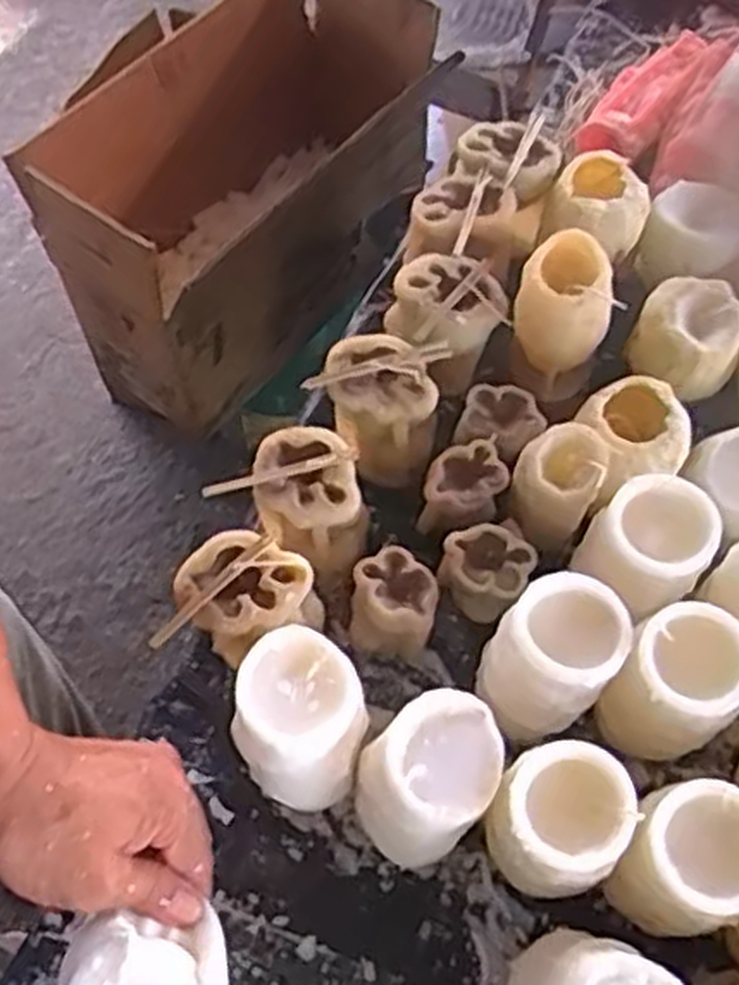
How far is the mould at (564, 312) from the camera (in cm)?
64.5
